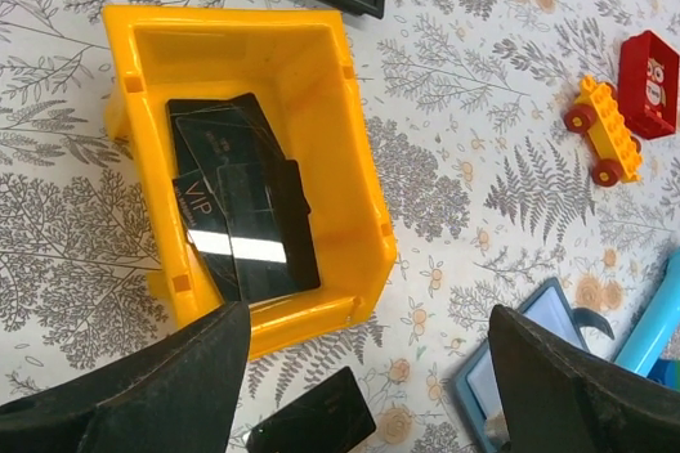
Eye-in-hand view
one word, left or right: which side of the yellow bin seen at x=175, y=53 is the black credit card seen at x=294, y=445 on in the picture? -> Right
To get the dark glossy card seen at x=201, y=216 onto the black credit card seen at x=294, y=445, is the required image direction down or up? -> Down
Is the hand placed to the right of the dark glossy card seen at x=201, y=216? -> Yes
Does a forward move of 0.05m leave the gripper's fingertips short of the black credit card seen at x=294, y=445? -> No
